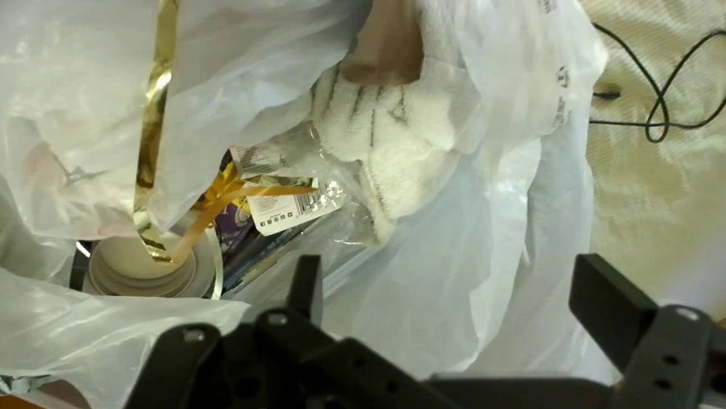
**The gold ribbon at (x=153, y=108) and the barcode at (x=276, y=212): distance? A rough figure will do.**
approx. 16 cm

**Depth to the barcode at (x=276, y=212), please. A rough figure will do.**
approx. 33 cm

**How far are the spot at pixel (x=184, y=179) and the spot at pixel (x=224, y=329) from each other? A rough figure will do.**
approx. 14 cm

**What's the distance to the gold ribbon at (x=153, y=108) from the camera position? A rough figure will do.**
approx. 17 cm

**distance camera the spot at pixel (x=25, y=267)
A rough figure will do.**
approx. 23 cm

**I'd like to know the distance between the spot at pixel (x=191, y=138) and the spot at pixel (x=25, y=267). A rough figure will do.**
approx. 13 cm

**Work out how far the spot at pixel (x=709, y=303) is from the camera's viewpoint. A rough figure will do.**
approx. 107 cm

